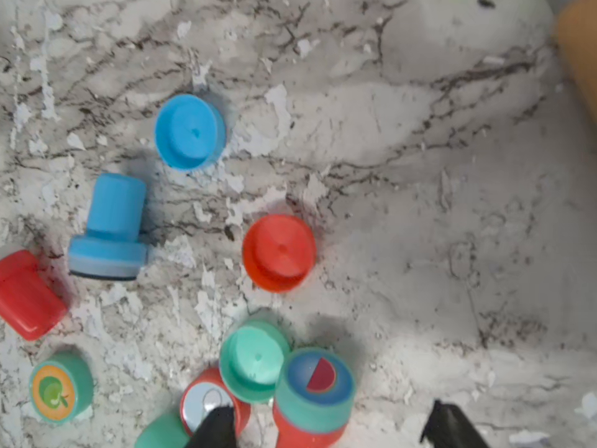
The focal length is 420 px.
quick one: in the image, would the blue cap located at (189, 124) go down or up to get to the red cap located at (280, 243)?
Down

To get to the red cap located at (280, 243) in this view, which way must the blue cap located at (189, 124) slide, left or right?
Right

I'm curious, is the red cap located at (280, 243) narrower than 0.05 metres?
Yep

